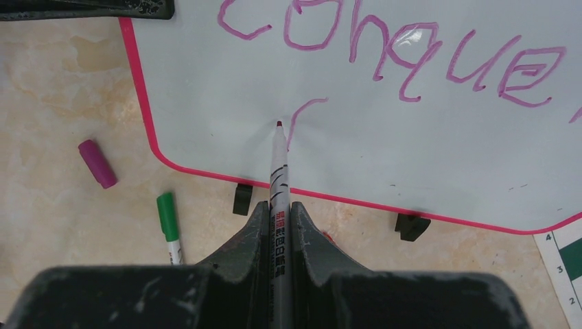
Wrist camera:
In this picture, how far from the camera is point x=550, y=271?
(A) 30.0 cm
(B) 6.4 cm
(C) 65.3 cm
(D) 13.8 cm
A

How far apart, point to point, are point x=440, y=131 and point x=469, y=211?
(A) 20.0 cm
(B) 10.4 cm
B

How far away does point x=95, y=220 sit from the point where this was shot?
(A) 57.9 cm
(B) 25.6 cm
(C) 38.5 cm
B

